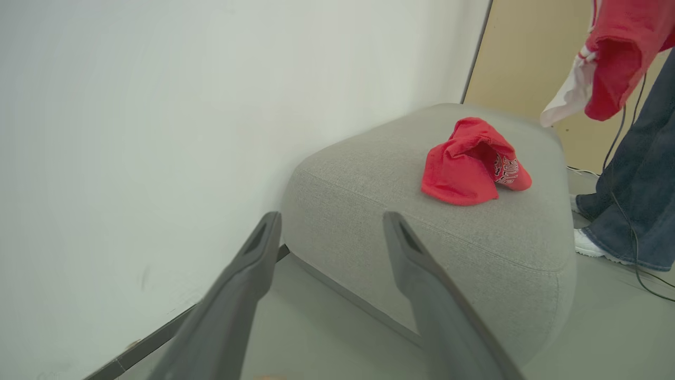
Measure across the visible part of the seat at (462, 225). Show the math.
True size ~ 54.1 cm
Opposite edges: (289, 178), (575, 257)
Size in pixels = sqrt((575 - 289)**2 + (257 - 178)**2) = 297 px
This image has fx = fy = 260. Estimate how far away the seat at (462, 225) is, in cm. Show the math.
Distance from the camera = focal length * true size / size in pixels = 260 * 54.1 / 297 = 47.4 cm
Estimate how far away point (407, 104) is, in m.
1.095
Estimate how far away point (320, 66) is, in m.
0.609
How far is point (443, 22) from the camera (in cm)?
110.0
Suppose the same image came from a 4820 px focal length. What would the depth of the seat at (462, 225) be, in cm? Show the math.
Distance from the camera = focal length * true size / size in pixels = 4820 * 54.1 / 297 = 878.0 cm
